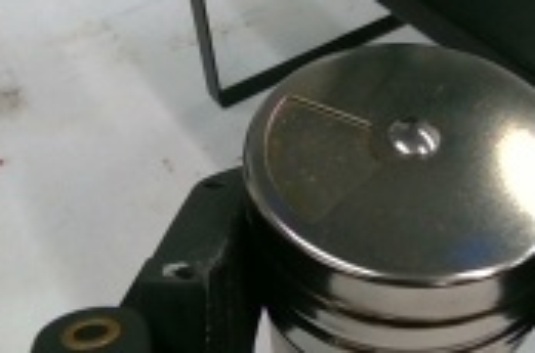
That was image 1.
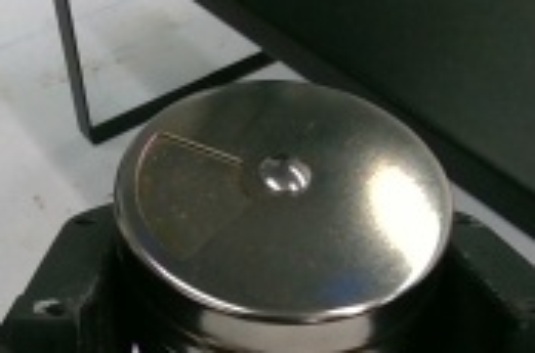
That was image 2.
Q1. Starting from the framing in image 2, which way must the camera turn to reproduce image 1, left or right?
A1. left

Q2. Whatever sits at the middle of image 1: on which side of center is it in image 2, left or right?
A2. left

